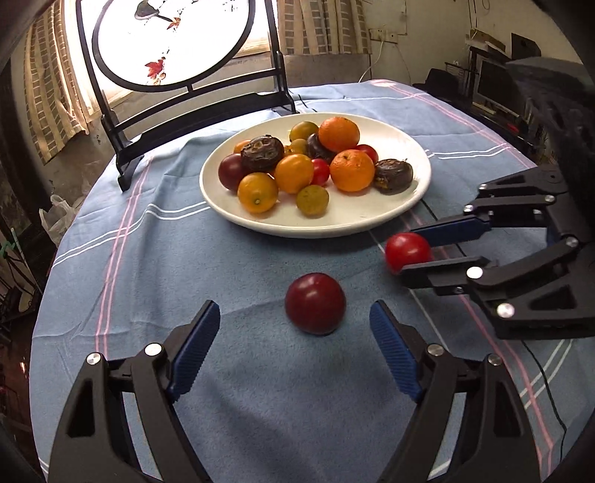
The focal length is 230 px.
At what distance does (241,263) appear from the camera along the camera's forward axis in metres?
0.184

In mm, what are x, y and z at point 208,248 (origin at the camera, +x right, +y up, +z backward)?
(-79, -3, -200)

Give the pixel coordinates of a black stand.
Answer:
(167,48)

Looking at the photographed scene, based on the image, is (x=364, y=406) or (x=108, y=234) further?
(x=108, y=234)

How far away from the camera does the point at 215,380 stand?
123 millimetres

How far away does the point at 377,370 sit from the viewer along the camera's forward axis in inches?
4.66

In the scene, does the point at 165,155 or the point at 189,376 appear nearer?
the point at 189,376

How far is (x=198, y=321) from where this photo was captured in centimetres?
9.2

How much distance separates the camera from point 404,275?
0.123 m

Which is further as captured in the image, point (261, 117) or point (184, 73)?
point (261, 117)

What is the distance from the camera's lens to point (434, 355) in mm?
65

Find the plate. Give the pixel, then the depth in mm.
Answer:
(389,215), 155 mm

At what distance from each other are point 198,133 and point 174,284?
0.364 metres

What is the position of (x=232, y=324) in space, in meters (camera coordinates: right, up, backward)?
(-0.043, -0.056, -0.150)

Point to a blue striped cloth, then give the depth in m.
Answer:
(167, 260), 0.192 m

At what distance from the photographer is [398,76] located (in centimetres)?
94.3

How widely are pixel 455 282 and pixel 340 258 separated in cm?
9.7

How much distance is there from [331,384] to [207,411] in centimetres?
8.0

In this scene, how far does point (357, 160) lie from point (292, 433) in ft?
0.717

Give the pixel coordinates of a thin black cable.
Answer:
(543, 376)

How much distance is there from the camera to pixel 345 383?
11.6 cm
